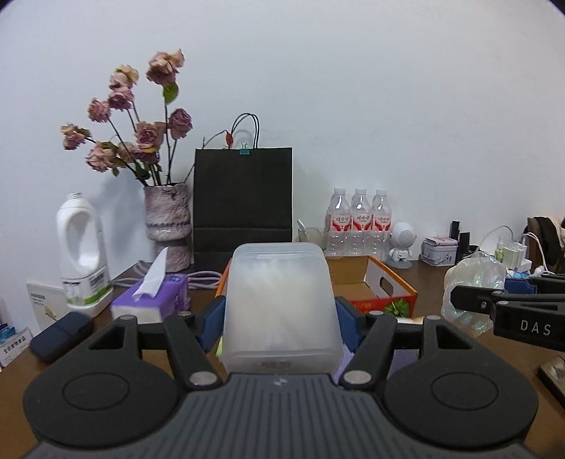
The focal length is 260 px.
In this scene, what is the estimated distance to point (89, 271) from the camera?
40.0 cm

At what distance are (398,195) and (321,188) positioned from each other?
0.810ft

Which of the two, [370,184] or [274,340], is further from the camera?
[370,184]

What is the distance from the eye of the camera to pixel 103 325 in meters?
0.39

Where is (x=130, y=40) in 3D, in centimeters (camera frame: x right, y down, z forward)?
(-53.0, -69.1, 61.5)

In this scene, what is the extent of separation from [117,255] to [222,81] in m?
0.66

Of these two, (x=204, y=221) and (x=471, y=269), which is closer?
(x=471, y=269)

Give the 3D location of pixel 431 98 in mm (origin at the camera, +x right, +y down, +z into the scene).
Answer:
(502, -463, 689)

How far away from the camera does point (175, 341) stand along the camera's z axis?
7.6 centimetres

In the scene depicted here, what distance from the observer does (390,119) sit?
2.322 ft

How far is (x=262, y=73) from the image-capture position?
0.67 m

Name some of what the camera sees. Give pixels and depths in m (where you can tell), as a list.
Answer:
- bench (200, 299)
- black paper bag (243, 201): 0.644 m

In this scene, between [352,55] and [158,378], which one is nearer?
[158,378]

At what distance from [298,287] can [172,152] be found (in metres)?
0.59

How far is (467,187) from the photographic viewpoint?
29.65 inches

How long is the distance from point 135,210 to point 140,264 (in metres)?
0.25

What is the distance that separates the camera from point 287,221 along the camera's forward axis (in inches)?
25.55

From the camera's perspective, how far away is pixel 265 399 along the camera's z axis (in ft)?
0.17
